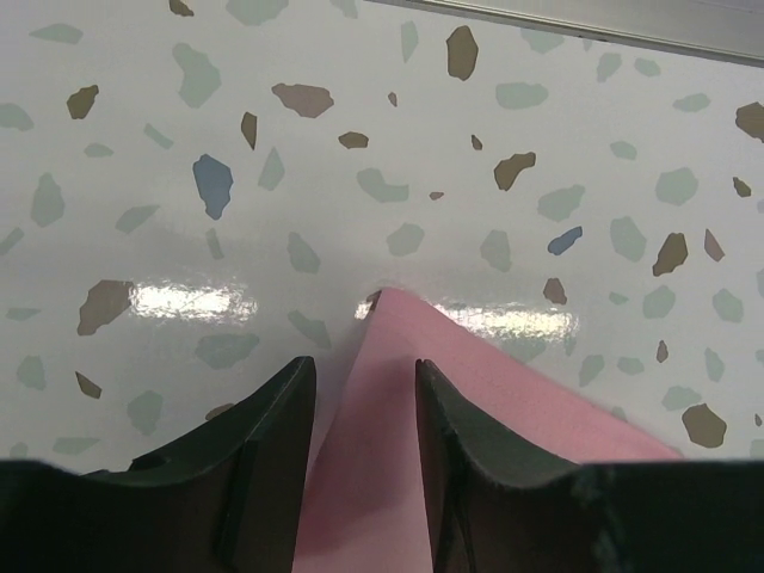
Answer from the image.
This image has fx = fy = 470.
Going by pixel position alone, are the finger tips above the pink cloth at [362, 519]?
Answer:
yes
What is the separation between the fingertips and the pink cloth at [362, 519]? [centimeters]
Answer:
5.6 centimeters
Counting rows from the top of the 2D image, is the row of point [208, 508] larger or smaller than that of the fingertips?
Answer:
larger
